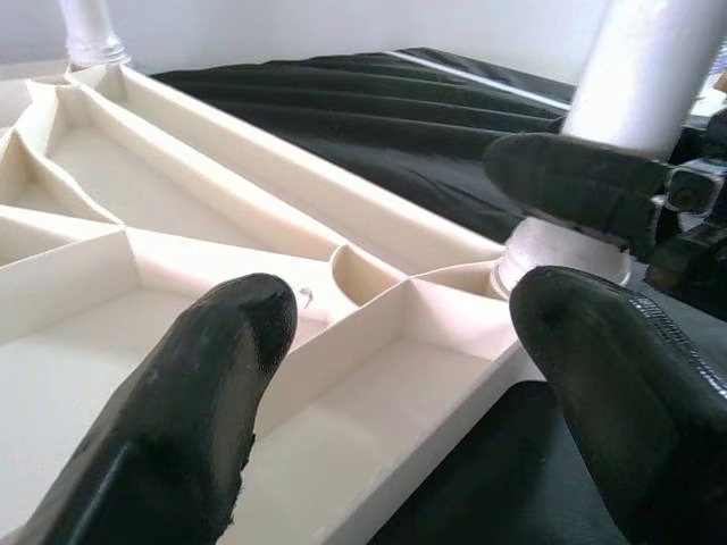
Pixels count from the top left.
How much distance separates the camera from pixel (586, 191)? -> 0.148 meters.
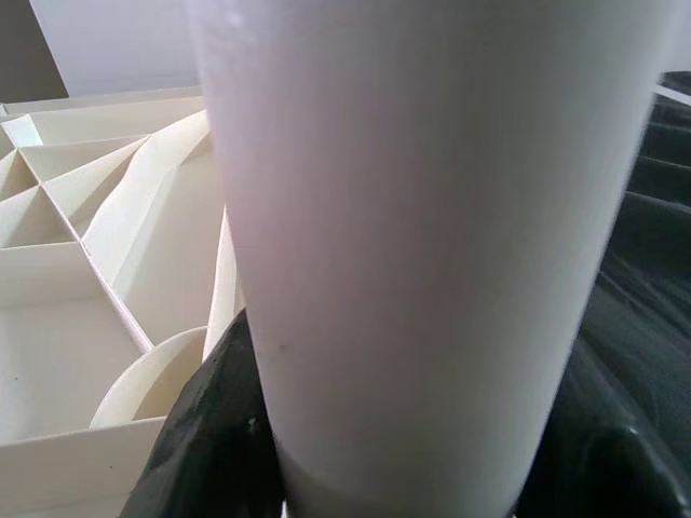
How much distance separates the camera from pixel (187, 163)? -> 0.310 meters.
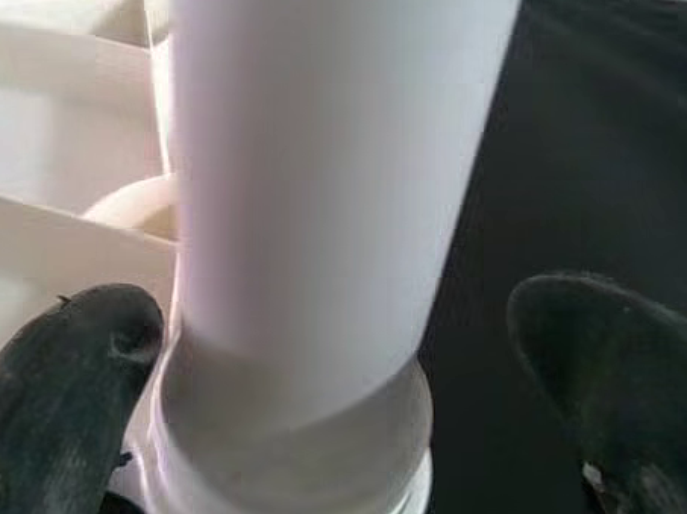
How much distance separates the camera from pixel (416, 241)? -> 0.062 meters.
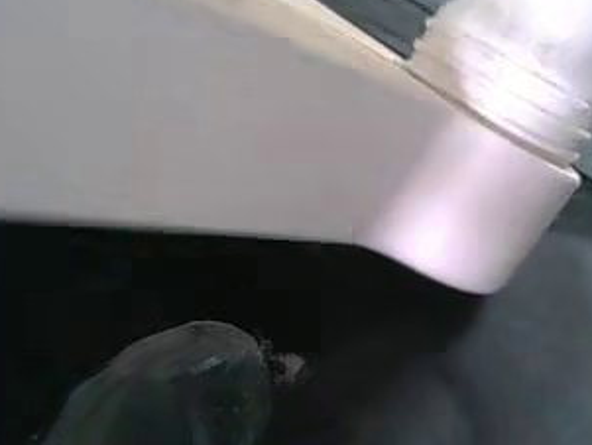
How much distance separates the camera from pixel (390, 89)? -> 0.156 meters.
